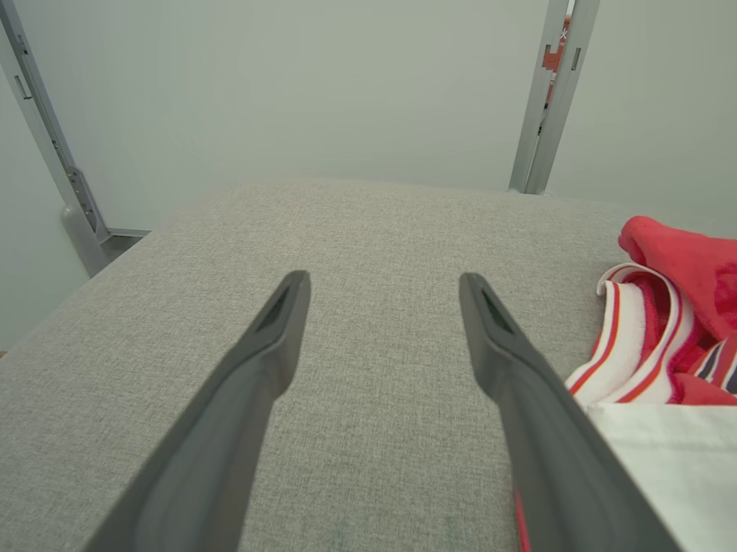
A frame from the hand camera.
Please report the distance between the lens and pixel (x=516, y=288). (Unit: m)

0.277

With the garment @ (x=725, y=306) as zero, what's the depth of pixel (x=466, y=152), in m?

0.512

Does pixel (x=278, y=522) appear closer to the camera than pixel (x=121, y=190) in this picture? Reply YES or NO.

YES

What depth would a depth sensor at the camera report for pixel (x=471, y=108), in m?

0.670

